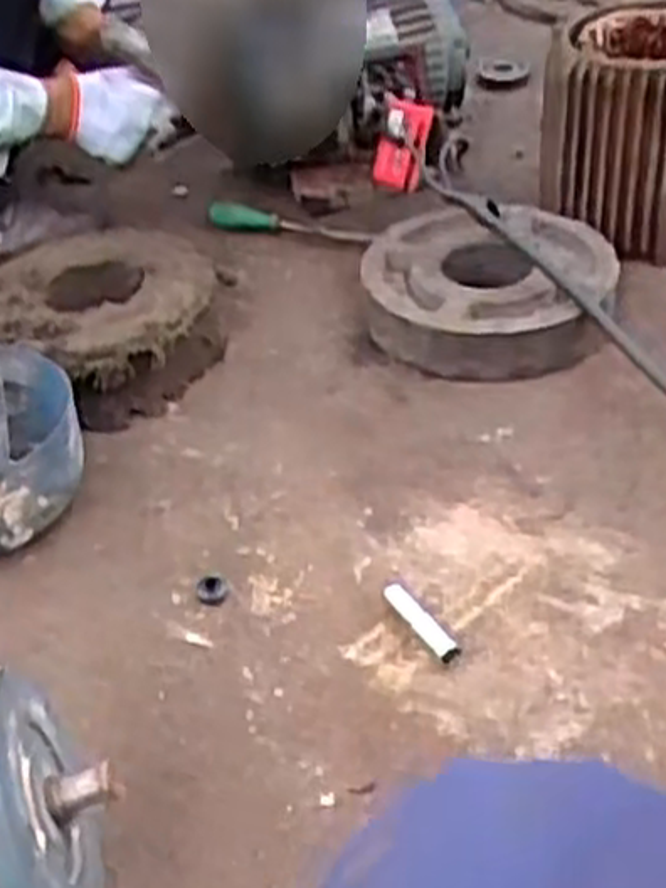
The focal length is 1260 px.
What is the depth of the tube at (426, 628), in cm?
97.7
